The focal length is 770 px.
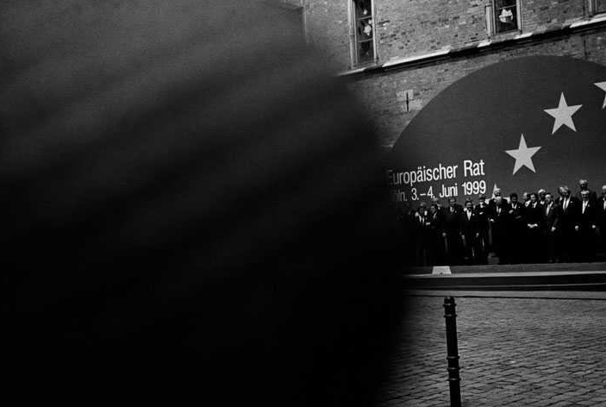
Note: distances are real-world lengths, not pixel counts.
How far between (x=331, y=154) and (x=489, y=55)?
61.8ft

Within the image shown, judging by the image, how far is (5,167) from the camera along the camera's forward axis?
4.00 feet

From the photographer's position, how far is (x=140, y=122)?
123 cm

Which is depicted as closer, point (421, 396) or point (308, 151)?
point (308, 151)

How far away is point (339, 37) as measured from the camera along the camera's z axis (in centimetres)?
140

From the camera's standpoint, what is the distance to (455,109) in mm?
19600

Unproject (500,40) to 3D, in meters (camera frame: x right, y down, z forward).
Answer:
(4.80, -3.95, 18.95)

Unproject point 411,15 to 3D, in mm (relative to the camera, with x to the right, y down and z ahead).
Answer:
(2779, -4797, 19959)

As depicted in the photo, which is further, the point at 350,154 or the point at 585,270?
the point at 585,270

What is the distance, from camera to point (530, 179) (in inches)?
744

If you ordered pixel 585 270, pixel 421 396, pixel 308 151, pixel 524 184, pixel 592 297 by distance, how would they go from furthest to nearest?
pixel 524 184
pixel 585 270
pixel 592 297
pixel 421 396
pixel 308 151

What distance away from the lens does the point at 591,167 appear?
1775 centimetres

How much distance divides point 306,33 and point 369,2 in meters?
14.5

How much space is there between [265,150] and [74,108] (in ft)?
1.02

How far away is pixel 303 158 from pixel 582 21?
59.3 ft

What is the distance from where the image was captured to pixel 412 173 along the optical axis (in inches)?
59.4

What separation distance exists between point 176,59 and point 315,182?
0.99 ft

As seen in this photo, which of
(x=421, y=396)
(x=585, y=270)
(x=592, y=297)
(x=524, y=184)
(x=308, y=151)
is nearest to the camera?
(x=308, y=151)

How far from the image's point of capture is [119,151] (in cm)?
122

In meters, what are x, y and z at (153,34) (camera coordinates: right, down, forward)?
(-0.24, -0.27, 1.26)

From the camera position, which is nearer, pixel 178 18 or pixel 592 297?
pixel 178 18

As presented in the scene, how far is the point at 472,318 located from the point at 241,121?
35.4 ft

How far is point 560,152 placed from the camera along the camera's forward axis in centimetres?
1824
